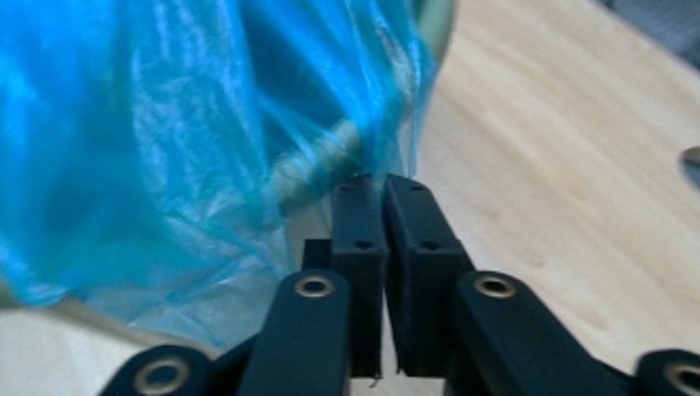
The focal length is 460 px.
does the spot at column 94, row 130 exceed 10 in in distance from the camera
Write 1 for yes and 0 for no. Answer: 0
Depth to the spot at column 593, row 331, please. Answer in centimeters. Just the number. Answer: 28.5
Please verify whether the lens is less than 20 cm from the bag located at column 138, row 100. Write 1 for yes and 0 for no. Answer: 1
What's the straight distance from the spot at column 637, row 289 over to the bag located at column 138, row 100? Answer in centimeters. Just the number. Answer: 31.4
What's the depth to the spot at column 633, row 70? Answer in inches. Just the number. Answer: 15.9
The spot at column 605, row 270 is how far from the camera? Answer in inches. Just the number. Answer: 12.0
